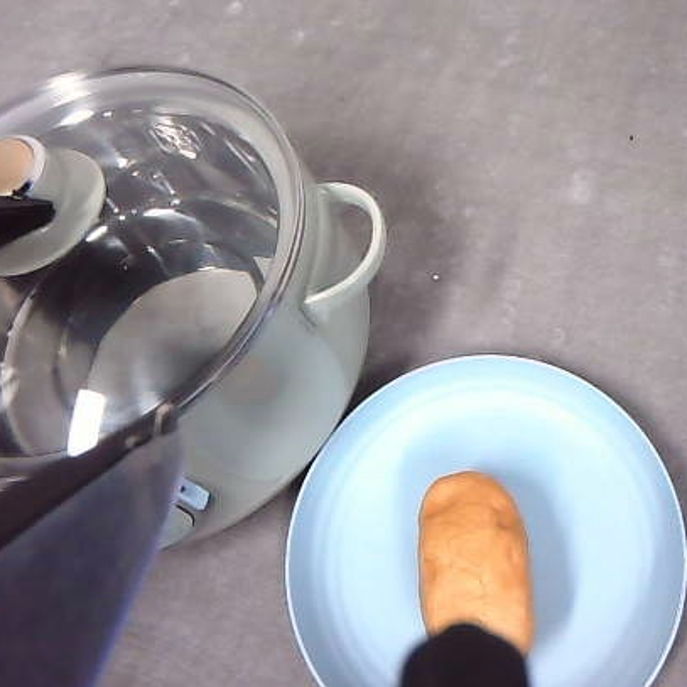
what's the side-to-side gap from the fingers to the lid
The off-center distance of the lid from the gripper centerline is 21.3 centimeters left.
Report the distance the plate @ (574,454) lies ahead of the fingertips along the gripper's heading.
The forward distance from the fingertips along the gripper's pointing direction to the plate is 23.7 centimeters.
How far in front of the end effector tip, along its axis, is the potato?
Along the gripper's pointing direction, the potato lies ahead of the fingertips by 16.1 centimeters.
